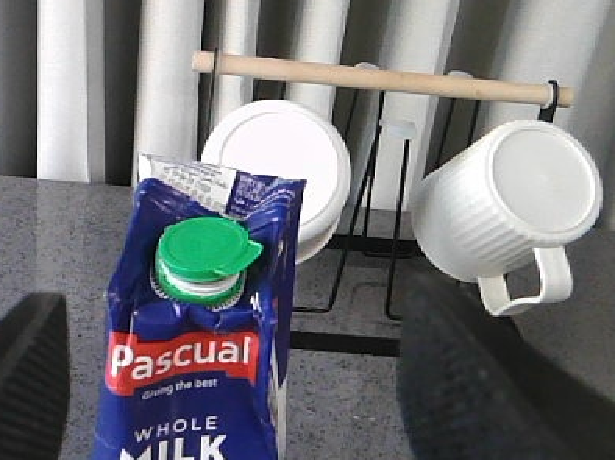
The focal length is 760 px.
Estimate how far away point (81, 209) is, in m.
0.64
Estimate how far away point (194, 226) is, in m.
0.26
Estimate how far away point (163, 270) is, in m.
0.25
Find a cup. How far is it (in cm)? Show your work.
Location: (504, 206)
Endpoints: (468, 148), (569, 293)
Span in pixels = √((569 - 468)² + (293 - 148)²) = 177 px
Real span ≈ 9.7 cm
Depth = focal length · real span / span in pixels = 760 · 9.7 / 177 = 41.6 cm
